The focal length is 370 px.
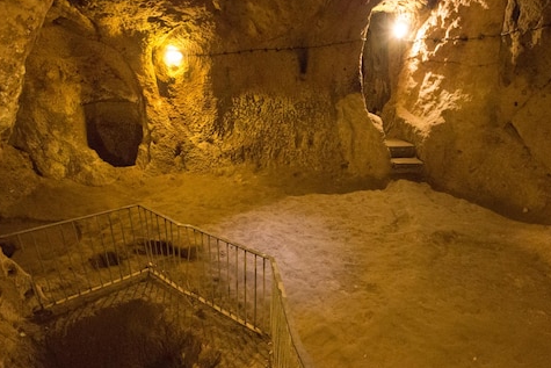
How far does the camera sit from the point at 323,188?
8.89m

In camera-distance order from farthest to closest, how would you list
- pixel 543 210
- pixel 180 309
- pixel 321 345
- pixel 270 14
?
pixel 270 14, pixel 543 210, pixel 180 309, pixel 321 345

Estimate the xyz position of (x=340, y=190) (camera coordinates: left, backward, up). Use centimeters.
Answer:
(-157, -876, -18)

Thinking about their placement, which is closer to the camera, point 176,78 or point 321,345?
point 321,345

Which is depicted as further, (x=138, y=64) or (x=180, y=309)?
(x=138, y=64)

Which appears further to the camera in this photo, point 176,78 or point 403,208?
point 176,78

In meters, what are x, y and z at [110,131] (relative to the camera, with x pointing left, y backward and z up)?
(4.23, -9.92, 1.32)

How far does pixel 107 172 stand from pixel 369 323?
24.1 feet

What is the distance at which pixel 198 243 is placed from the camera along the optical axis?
644 cm

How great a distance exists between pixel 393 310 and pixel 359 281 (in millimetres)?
764

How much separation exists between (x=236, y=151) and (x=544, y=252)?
6973mm

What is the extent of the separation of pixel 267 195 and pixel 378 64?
21.2 ft

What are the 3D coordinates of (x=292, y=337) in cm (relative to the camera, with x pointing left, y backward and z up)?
(-14, -276, -118)

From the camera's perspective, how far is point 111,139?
1001 centimetres

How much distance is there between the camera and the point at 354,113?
9147 mm

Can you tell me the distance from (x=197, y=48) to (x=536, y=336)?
8.48m

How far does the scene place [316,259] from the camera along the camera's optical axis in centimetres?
600

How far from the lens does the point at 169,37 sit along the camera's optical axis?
8.77m

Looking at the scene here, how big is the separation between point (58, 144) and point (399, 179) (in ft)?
26.3

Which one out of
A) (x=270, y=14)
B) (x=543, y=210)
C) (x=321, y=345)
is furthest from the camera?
(x=270, y=14)

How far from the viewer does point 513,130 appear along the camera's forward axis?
7.62 m

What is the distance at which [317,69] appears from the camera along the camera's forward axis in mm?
9046

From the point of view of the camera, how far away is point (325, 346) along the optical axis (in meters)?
4.12
